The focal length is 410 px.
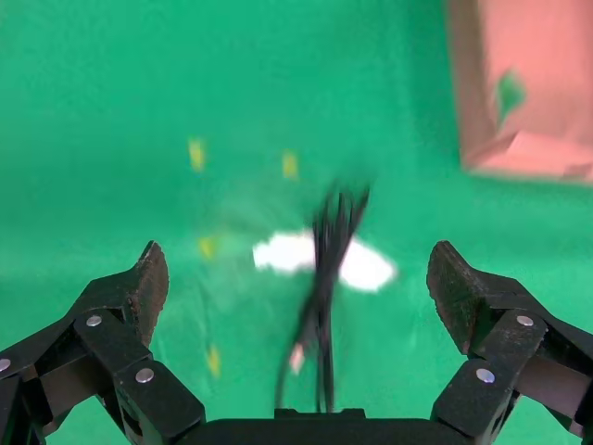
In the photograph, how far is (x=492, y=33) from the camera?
14.85 inches

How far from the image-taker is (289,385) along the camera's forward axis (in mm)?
264

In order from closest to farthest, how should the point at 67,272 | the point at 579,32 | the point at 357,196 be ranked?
the point at 67,272 → the point at 357,196 → the point at 579,32

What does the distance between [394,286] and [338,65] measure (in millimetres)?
183

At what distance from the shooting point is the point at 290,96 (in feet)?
1.043

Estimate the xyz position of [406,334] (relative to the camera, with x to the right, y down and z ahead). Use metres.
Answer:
(0.077, 0.079, 0.291)

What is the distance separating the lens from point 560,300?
0.328 meters

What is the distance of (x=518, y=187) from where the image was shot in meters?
0.346

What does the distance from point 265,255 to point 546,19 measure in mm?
357

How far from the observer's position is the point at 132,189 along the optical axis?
0.891 feet

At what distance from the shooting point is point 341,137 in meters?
0.319

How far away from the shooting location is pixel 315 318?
0.914 ft

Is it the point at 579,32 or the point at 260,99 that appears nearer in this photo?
the point at 260,99

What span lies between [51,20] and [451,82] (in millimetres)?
325

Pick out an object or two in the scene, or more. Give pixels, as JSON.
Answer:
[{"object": "cable", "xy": [328, 268]}]

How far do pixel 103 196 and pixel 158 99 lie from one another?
8.3cm

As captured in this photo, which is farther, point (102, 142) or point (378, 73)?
point (378, 73)

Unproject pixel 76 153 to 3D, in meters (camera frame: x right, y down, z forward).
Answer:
(-0.152, -0.048, 0.269)
